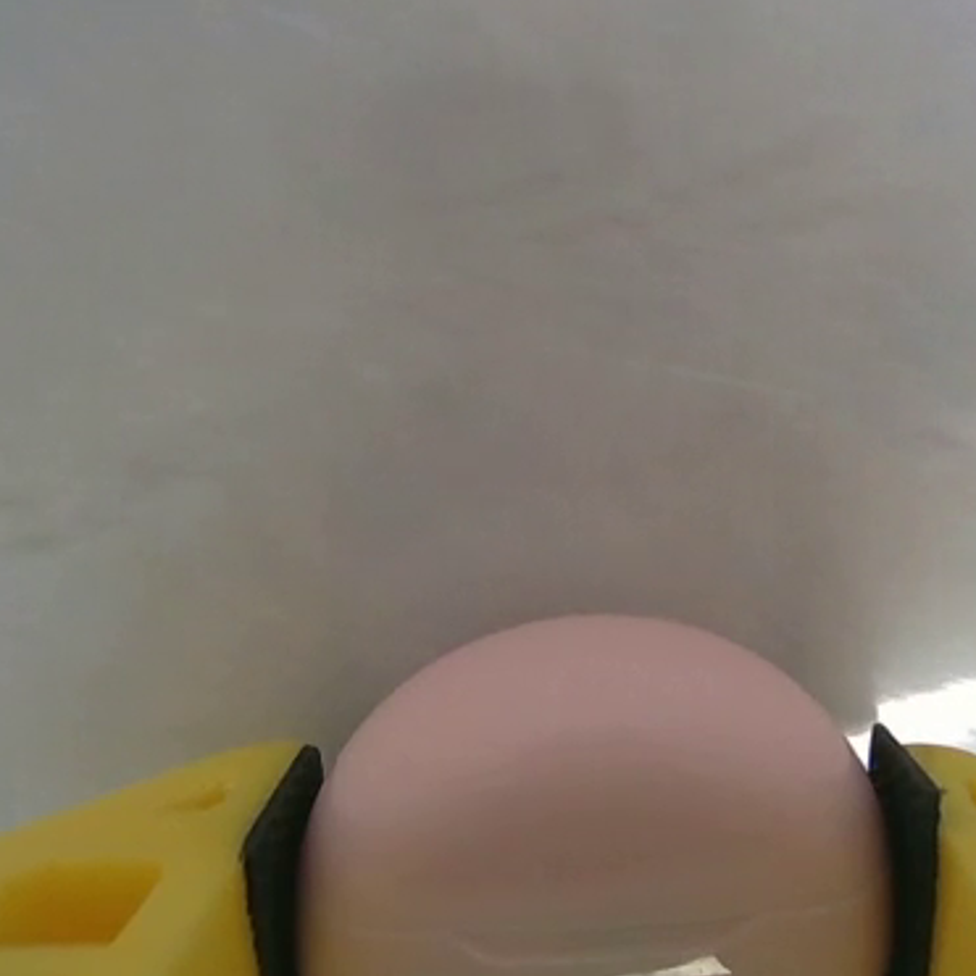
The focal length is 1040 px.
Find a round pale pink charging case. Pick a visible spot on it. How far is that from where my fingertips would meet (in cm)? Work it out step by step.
Where the fingertips would meet: at (598, 804), depth ≈ 9.3 cm
Round pale pink charging case: at (601, 829), depth ≈ 7.4 cm
Ahead = object depth - fingertip depth = 7.4 - 9.3 = -1.9 cm
Right of the fingertips ≈ 0.0 cm
Down from the fingertips ≈ -0.5 cm
Straight-line distance = √(ahead² + right² + down²) = √((-1.9)² + 0.0² + (-0.5)²) = 2.0 cm
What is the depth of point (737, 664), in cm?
8.4
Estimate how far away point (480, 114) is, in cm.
8.8
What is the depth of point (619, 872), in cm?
7.4
